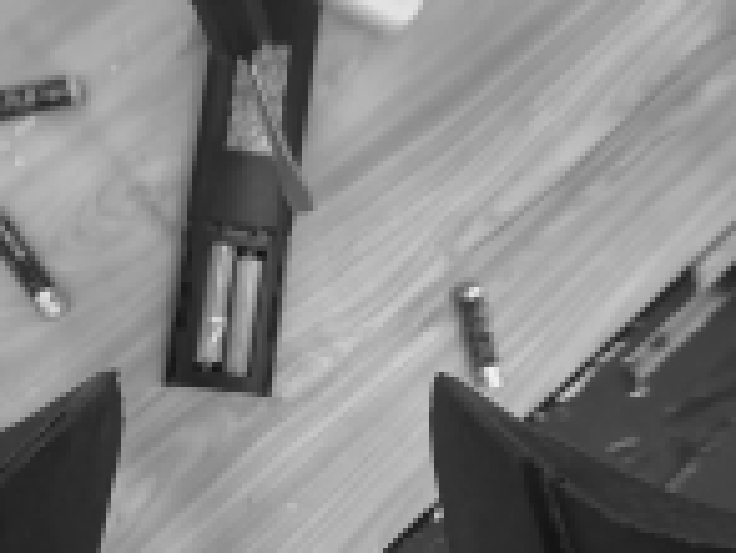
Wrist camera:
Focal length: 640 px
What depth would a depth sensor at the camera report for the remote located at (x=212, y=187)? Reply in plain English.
It's roughly 224 millimetres from the lens.
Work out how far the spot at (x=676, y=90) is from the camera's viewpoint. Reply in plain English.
309 millimetres from the camera.
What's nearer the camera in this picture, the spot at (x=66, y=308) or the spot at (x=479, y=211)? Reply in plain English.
The spot at (x=66, y=308), it seems.
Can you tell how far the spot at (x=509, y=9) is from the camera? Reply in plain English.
Its depth is about 285 millimetres.
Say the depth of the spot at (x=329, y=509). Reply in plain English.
Maybe 243 millimetres.
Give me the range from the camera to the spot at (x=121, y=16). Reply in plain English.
Approximately 232 millimetres.
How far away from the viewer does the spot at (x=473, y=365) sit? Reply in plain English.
267 millimetres.
